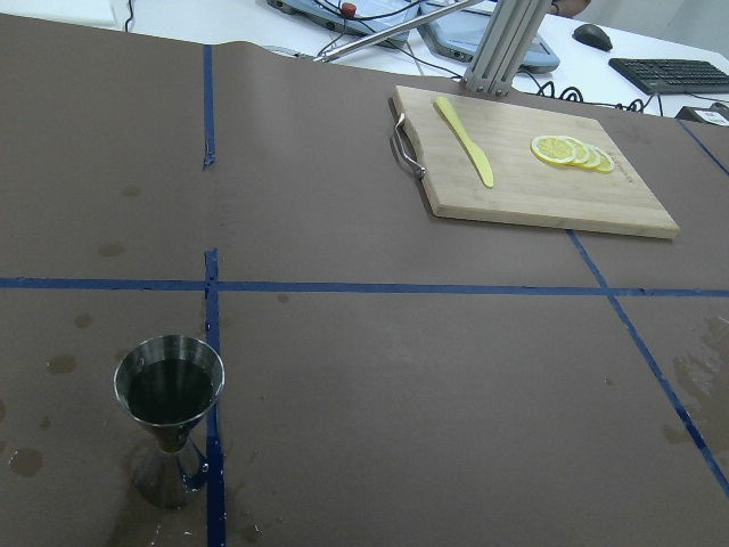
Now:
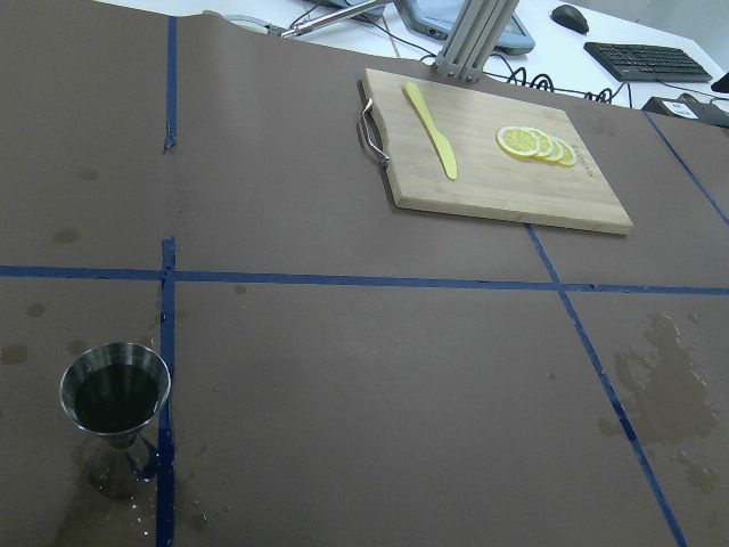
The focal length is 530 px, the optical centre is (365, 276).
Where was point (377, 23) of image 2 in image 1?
[402, 48]
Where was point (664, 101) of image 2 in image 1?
[696, 110]
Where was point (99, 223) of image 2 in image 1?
[143, 237]
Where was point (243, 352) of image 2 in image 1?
[288, 360]
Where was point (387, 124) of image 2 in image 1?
[421, 137]
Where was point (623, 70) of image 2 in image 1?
[651, 83]
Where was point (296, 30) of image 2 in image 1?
[324, 57]
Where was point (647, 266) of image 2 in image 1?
[698, 269]
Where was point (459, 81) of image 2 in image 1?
[489, 95]
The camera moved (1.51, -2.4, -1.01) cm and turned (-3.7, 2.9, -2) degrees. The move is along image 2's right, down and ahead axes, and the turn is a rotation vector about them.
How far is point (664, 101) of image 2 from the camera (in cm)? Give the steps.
In image 1: (696, 110)
Lens distortion: small
Without the rotation = (696, 110) rotated by (3.7, -2.9, 2) degrees = (672, 88)
Disparity in y = 88 - 101 = -13 px
Pixels from centre = 88 - 276 = -188 px
Depth = (focal length * move down - pixels from centre * move ahead) / disparity = (530 * (-2.4) - (-188) * (-1.01)) / (-13) = (-1272 - 189.88) / (-13) = -1461.88 / (-13) = 112.5 cm
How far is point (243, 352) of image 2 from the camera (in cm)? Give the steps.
In image 1: (288, 360)
Lens distortion: small
Without the rotation = (288, 360) rotated by (3.7, -2.9, 2) degrees = (259, 323)
Disparity in y = 323 - 352 = -29 px
Pixels from centre = 323 - 276 = 47 px
Depth = (focal length * move down - pixels from centre * move ahead) / disparity = (530 * (-2.4) - 47 * (-1.01)) / (-29) = (-1272 - (-47.47)) / (-29) = -1224.53 / (-29) = 42.2 cm
